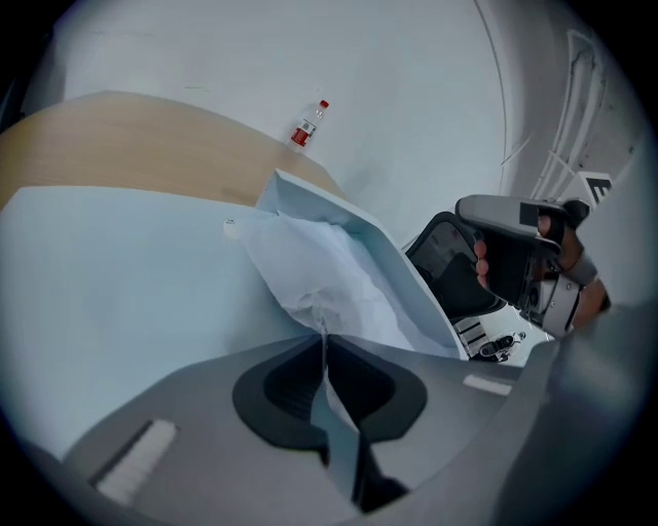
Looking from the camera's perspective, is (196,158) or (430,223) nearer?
(196,158)

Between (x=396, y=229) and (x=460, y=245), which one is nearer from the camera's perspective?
(x=460, y=245)

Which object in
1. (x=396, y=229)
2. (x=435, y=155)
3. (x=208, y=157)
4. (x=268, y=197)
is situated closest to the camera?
(x=268, y=197)

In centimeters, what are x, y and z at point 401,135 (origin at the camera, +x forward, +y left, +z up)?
(62.2, -39.4, 65.2)

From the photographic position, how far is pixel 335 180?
763 millimetres

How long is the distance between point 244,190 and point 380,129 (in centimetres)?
75.7

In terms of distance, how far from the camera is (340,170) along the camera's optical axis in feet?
2.367

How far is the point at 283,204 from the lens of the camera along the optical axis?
0.156 metres

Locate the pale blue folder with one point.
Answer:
(114, 278)

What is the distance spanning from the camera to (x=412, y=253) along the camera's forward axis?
69.6 cm

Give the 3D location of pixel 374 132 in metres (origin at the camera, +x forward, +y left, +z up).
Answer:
(0.590, -0.235, 0.612)

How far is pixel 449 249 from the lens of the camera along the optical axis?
567 millimetres

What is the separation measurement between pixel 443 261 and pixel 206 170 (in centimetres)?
83.9

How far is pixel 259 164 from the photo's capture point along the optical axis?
0.923ft

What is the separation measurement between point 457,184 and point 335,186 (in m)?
1.304

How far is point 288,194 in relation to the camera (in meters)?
0.150

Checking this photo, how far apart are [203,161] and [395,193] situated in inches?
42.39

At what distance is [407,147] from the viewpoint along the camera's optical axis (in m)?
0.689

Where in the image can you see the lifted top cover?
(344, 277)
